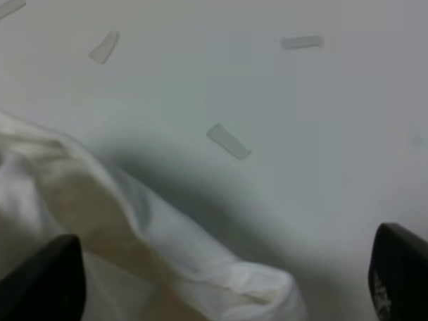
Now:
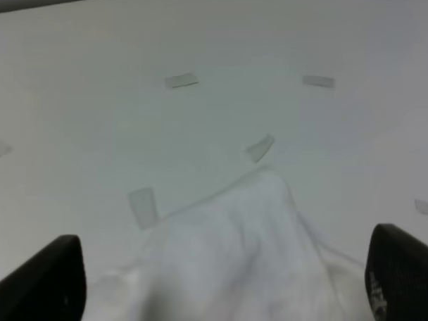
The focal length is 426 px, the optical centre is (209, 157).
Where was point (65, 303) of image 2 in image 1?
on the gripper
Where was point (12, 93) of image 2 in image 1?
out of view
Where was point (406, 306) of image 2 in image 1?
on the gripper
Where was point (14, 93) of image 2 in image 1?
out of view
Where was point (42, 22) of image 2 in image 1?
out of view
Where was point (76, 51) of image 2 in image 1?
out of view
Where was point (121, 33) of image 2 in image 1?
out of view
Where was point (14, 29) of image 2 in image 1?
out of view
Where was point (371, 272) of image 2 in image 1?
on the gripper
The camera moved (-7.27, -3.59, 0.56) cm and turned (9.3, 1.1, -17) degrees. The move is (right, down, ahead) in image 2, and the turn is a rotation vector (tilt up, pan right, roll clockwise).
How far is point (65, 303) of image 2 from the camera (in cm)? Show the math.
In image 1: it moves with the camera, so can't triangulate
Estimated depth ~ 9.1 cm
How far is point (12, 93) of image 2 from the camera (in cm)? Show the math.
In image 1: out of view, so can't triangulate
Estimated depth ~ 36.5 cm
